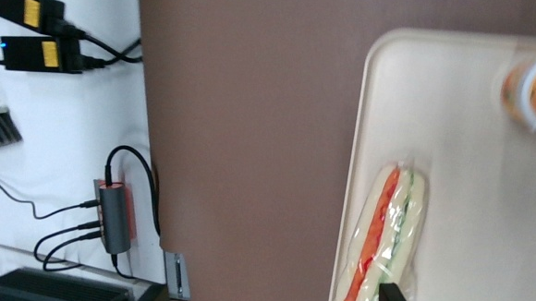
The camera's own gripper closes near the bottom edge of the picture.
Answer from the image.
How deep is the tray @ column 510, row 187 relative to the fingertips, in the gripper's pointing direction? 16.7 cm
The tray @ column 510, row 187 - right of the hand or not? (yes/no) yes
